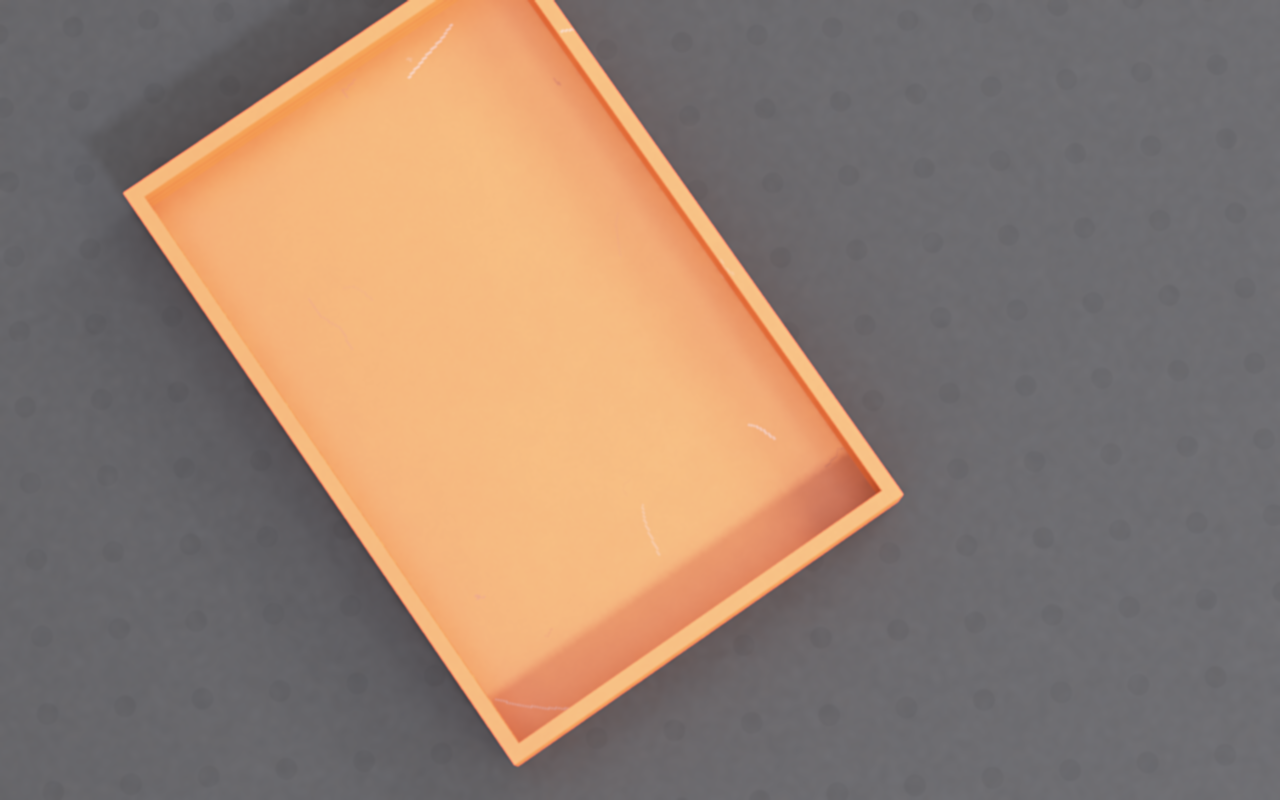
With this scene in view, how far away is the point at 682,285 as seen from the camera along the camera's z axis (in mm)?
478

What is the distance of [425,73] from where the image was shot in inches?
19.00

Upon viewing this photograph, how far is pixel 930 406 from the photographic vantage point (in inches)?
18.85

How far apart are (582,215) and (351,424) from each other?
0.155ft

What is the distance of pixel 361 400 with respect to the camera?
1.562 feet

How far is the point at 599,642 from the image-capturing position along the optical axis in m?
0.471

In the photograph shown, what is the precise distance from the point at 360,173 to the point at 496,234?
0.023 metres

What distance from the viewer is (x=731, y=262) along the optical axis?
1.544ft

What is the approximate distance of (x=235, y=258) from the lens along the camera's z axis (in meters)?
0.479

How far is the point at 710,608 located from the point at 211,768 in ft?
0.257

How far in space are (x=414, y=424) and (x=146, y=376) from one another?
0.137 ft

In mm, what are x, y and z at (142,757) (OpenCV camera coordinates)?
(-74, 53, 472)

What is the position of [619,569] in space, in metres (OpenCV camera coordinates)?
(-0.003, 0.025, 0.472)

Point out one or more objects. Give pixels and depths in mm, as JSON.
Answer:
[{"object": "tray", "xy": [513, 354], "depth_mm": 477}]

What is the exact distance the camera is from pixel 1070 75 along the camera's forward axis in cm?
48.5
